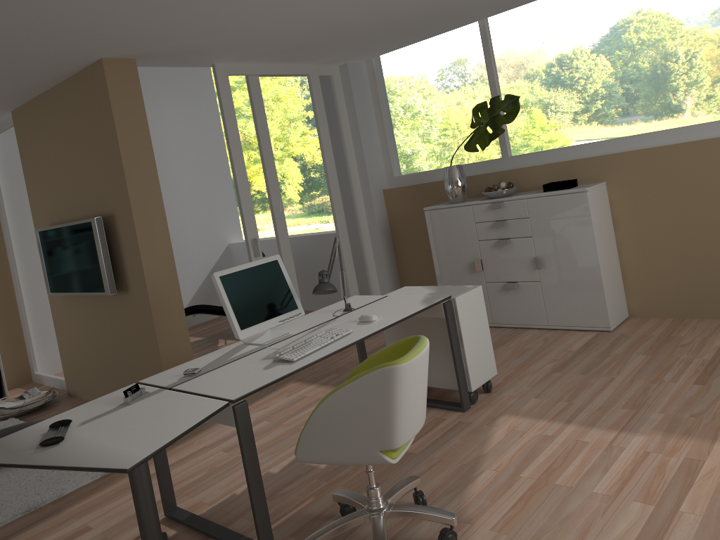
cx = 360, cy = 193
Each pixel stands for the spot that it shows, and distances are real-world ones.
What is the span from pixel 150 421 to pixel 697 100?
4133 millimetres

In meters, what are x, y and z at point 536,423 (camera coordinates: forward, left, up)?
(3.35, -0.96, -1.25)

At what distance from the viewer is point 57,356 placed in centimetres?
591

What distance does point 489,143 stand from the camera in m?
5.20

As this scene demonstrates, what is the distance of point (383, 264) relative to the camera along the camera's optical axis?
6.29 meters

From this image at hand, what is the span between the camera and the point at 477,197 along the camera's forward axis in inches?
223

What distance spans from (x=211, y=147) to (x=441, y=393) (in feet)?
17.5

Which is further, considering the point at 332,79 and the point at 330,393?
the point at 332,79

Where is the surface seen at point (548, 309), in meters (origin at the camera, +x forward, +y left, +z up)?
(4.94, -1.50, -0.92)

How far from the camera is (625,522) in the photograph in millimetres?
2377

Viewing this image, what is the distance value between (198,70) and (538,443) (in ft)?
21.9

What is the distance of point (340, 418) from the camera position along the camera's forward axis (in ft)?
7.69

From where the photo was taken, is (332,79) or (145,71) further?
(145,71)

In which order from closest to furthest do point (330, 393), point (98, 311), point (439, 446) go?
point (330, 393), point (439, 446), point (98, 311)

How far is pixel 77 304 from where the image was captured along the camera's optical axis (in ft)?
17.1

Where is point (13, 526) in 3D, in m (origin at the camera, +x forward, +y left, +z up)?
(3.28, 1.84, -1.76)

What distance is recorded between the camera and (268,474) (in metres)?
3.33

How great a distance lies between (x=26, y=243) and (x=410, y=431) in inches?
199

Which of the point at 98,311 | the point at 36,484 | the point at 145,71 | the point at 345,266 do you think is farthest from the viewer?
the point at 145,71

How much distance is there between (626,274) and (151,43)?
393 centimetres

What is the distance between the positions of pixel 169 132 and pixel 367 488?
6229 mm

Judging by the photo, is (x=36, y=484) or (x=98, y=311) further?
(x=98, y=311)

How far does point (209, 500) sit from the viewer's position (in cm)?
316
